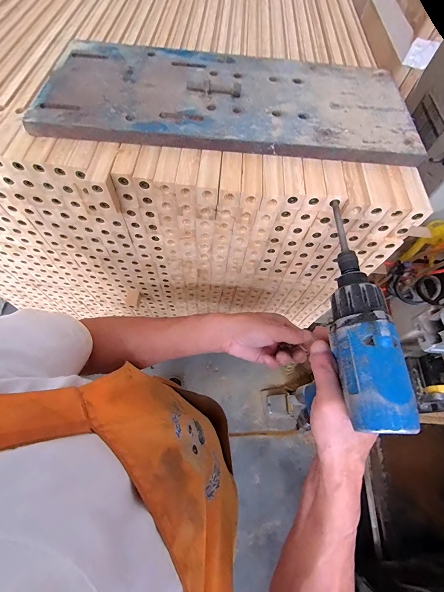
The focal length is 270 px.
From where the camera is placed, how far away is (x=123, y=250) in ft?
1.452

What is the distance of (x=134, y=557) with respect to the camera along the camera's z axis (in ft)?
0.584

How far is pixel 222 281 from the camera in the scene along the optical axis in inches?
19.42

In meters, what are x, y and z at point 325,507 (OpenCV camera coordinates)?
(0.100, 0.204, 0.265)

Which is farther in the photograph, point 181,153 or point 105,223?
point 105,223

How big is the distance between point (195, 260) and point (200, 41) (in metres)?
0.379

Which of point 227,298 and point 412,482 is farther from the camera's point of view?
point 412,482

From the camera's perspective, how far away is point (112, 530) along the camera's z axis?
0.579 ft

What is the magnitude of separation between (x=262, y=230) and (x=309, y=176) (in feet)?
0.267

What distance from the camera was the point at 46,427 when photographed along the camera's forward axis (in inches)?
7.86

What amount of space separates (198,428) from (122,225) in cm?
32.7

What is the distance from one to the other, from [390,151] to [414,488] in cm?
176.3

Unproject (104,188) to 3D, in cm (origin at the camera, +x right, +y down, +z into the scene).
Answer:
(-13.2, -12.1, 30.6)

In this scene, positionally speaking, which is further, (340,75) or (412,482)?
(412,482)

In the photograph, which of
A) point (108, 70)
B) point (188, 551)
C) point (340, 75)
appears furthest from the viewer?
point (340, 75)

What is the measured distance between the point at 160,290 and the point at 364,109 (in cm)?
44.4

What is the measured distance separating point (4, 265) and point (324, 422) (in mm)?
645

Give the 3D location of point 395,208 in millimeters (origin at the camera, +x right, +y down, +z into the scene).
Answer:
(197, -99, 310)

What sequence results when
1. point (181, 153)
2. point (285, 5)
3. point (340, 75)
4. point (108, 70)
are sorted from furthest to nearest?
1. point (285, 5)
2. point (340, 75)
3. point (108, 70)
4. point (181, 153)

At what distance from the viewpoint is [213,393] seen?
1.465 meters

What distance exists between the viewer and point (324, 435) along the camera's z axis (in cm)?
25.0

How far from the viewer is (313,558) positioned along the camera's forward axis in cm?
26.7

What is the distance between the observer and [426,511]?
1.307 metres
